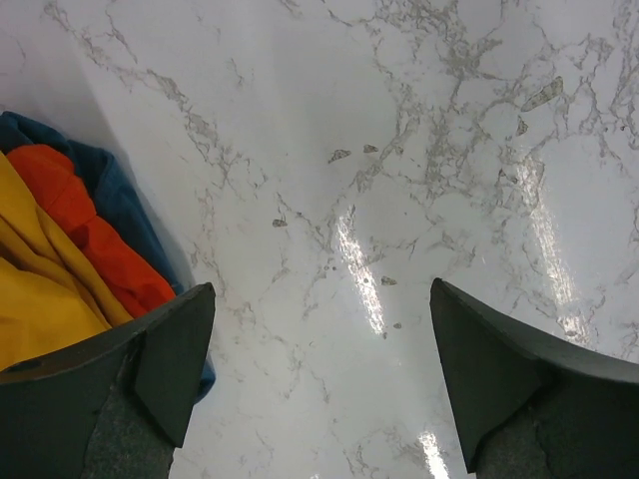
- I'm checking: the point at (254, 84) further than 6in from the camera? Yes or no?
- Yes
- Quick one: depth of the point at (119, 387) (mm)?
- Approximately 80mm.
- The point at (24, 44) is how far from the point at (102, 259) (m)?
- approx 0.171m
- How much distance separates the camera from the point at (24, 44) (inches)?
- I'd say 10.8in.
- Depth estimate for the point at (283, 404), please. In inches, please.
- The camera is 12.1in from the point at (283, 404).
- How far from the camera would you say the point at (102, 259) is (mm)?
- It's roughly 242mm from the lens.
